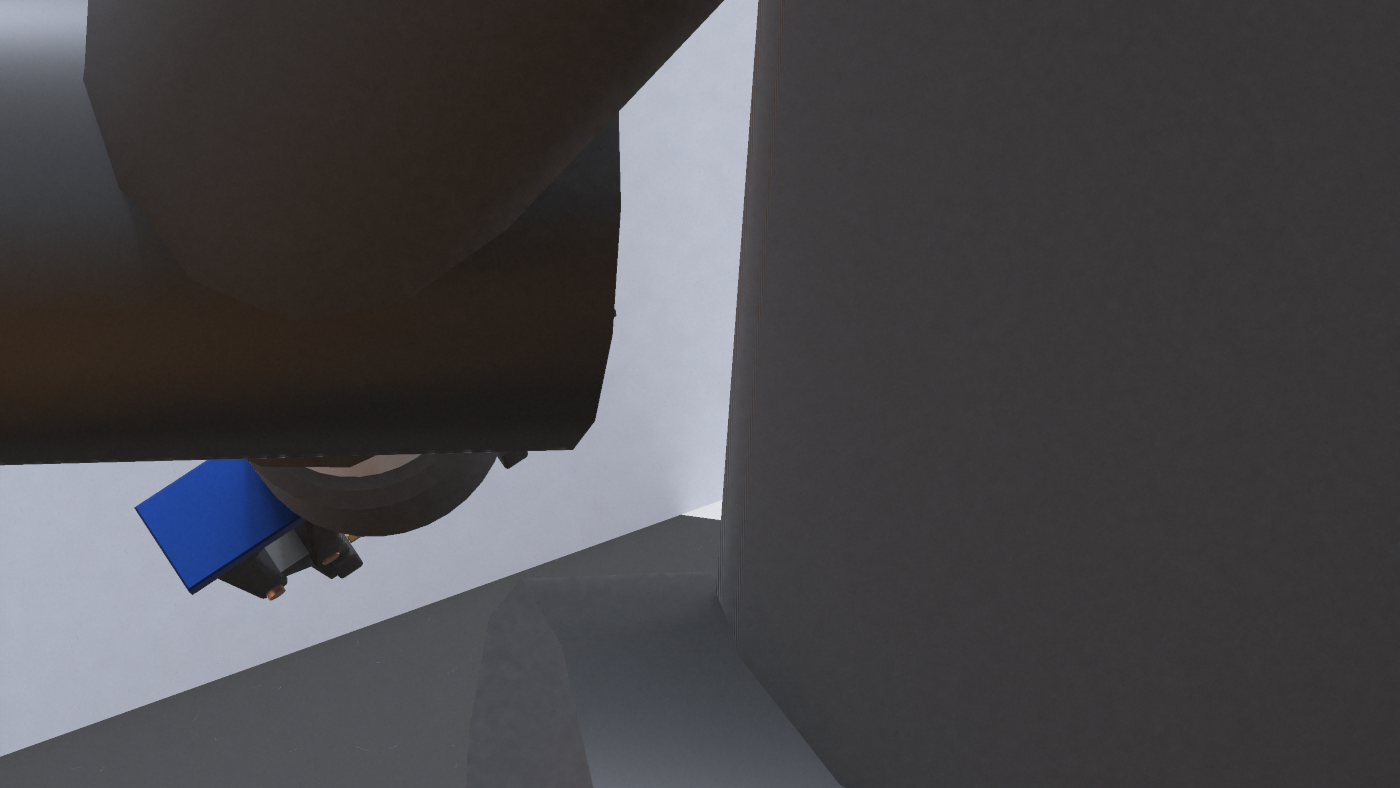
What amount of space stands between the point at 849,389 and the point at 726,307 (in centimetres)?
486.3

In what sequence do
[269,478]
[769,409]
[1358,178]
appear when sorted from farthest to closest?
[269,478] → [769,409] → [1358,178]

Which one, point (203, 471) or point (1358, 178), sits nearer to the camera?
point (1358, 178)

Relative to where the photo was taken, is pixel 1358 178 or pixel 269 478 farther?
pixel 269 478

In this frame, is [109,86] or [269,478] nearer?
[109,86]

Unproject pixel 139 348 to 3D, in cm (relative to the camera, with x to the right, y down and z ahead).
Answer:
(-8.2, -0.7, 43.2)

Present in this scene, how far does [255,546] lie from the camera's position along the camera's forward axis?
640mm

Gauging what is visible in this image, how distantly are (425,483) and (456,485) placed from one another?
0.016m

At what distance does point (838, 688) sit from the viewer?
0.234 meters

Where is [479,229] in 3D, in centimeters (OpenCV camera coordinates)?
(-3.1, -2.3, 41.5)

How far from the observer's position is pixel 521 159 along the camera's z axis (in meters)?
0.384

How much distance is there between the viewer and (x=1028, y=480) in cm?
21.8

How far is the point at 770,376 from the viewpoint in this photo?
0.773ft

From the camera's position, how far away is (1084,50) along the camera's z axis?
206 mm

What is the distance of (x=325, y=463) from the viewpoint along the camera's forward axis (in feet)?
1.735

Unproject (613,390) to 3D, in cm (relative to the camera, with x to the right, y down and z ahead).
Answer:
(-14.0, -0.6, 481.6)

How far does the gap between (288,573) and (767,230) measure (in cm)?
47.9

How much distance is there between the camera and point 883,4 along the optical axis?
8.46 inches

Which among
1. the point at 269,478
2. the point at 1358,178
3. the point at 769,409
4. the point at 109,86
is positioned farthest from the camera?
the point at 269,478

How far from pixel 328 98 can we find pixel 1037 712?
171 millimetres

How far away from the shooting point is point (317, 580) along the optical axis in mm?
4219
